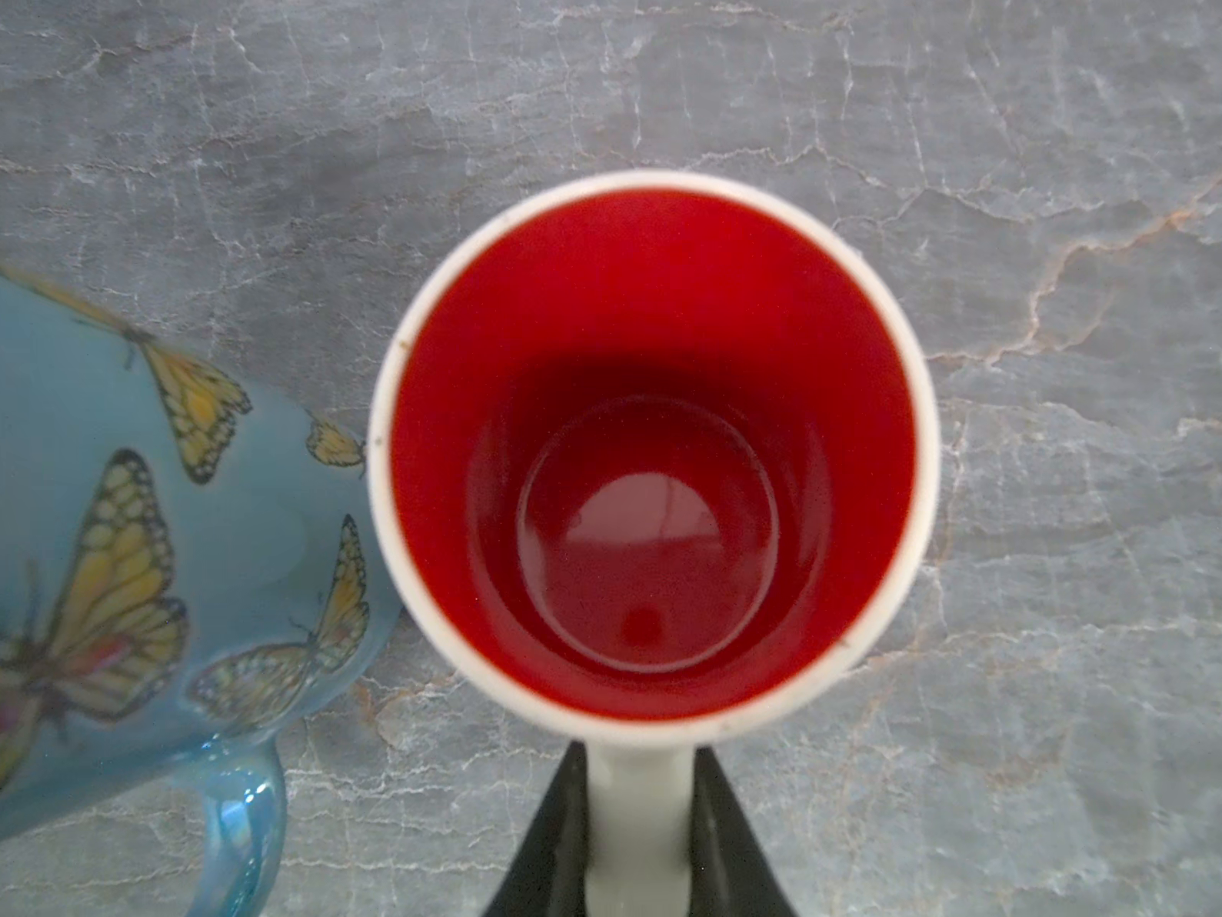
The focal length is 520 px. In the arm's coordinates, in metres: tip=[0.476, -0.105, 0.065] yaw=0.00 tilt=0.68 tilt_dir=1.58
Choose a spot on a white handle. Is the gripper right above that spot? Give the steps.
White handle: pixel (637, 808)
Spot straight below the gripper: (641, 752)
Offset right in the picture ≈ 0.000 m
Offset up in the picture ≈ -0.003 m
Picture right, in the arm's axes = (cos(yaw), sin(yaw)) = (cos(0.00), sin(0.00)) = (1.000, 0.000)
Picture up, in the arm's axes = (-sin(yaw), cos(yaw)) = (0.000, 1.000)
Move = offset right * picture right + offset up * picture up = 0.000 * (1.000, 0.000) + (-0.003) * (0.000, 1.000) = (0.000, -0.003) m
New position = tip + move = (0.476, -0.105) + (0.000, -0.003) = (0.476, -0.108) m
Length of the move = sqrt(0.000^2 + (-0.003)^2) = 0.003 m
Lined up (within 0.02 m)? 0.003 < 0.02, so yes
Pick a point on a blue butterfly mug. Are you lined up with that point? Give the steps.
Blue butterfly mug: pixel (106, 513)
Spot straight below the gripper: (641, 752)
Offset right in the picture ≈ -0.071 m
Offset up in the picture ≈ 0.037 m
Picture right, in the arm's axes = (cos(yaw), sin(yaw)) = (cos(0.00), sin(0.00)) = (1.000, 0.000)
Picture up, in the arm's axes = (-sin(yaw), cos(yaw)) = (0.000, 1.000)
Move = offset right * picture right + offset up * picture up = -0.071 * (1.000, 0.000) + 0.037 * (0.000, 1.000) = (-0.071, 0.037) m
New position = tip + move = (0.476, -0.105) + (-0.071, 0.037) = (0.405, -0.068) m
Length of the move = sqrt((-0.071)^2 + 0.037^2) = 0.080 m
Lined up (within 0.02 m)? 0.080 >= 0.02, so no
